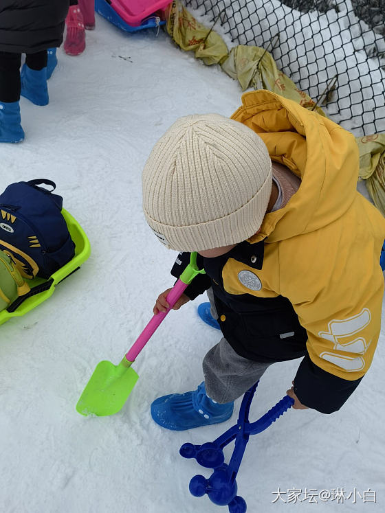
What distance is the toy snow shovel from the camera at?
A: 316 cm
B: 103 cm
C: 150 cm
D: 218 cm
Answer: C: 150 cm
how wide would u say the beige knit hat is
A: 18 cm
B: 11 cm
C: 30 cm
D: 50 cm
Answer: A: 18 cm
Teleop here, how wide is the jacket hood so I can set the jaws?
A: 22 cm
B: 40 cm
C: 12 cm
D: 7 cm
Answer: A: 22 cm
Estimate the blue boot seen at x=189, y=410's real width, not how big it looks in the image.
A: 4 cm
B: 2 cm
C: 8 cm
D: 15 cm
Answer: C: 8 cm
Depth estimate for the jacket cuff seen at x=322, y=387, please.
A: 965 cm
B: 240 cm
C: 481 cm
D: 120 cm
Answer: D: 120 cm
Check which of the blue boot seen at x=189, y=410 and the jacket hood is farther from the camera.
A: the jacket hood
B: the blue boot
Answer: B: the blue boot
